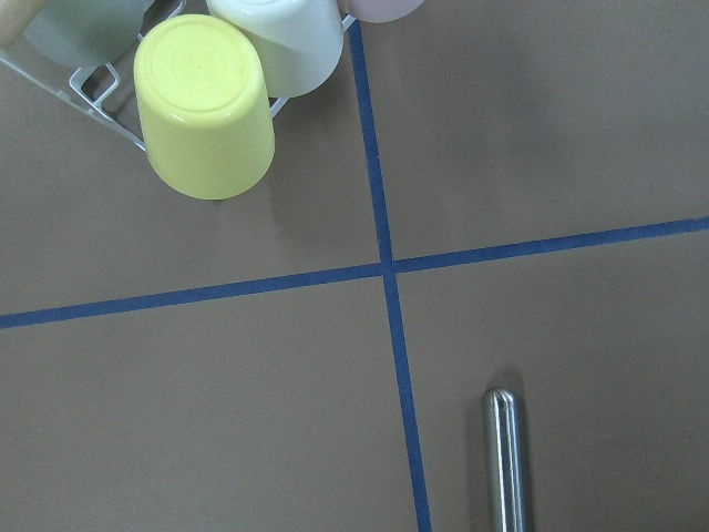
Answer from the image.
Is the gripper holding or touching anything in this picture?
No gripper fingers are clearly in view, and nothing can be seen being held.
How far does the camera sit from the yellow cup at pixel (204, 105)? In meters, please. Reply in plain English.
The distance from the camera to the yellow cup at pixel (204, 105) is 0.234 m.
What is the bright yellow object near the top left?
It is a yellow cup turned upside down.
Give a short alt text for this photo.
Upside-down cups and a shiny metal rod on a blue-lined surface
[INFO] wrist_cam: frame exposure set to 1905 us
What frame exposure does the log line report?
The log line reports a frame exposure of 1905 us.
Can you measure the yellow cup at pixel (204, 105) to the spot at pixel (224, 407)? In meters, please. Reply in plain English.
Going straight from the yellow cup at pixel (204, 105) to the spot at pixel (224, 407) covers 0.236 m.
